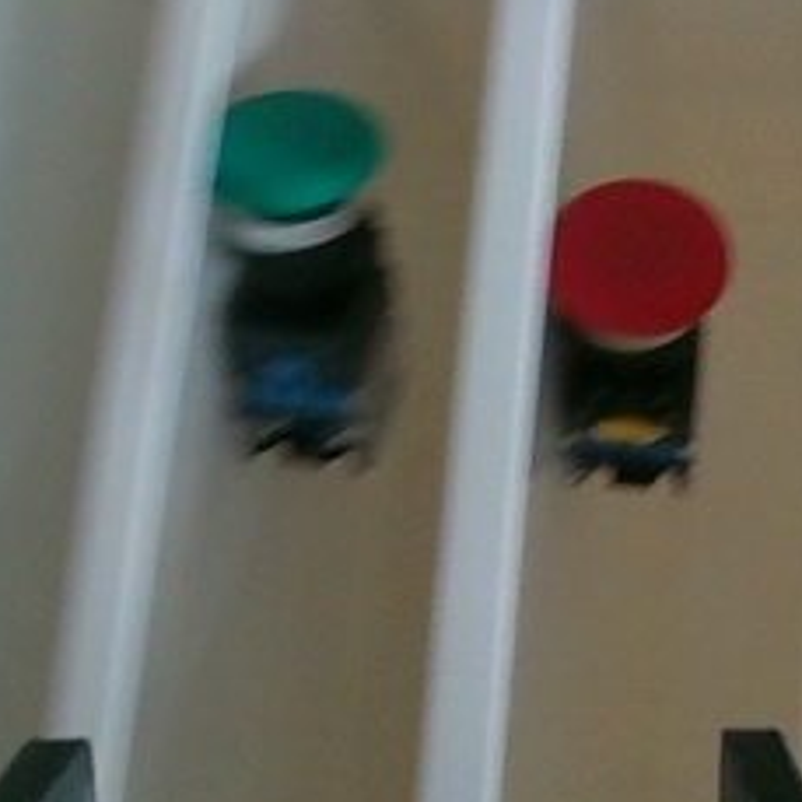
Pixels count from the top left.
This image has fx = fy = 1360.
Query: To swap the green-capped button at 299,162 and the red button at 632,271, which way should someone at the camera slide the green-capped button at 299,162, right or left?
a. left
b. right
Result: b
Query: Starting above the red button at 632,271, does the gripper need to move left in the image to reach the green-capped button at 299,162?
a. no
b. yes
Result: b
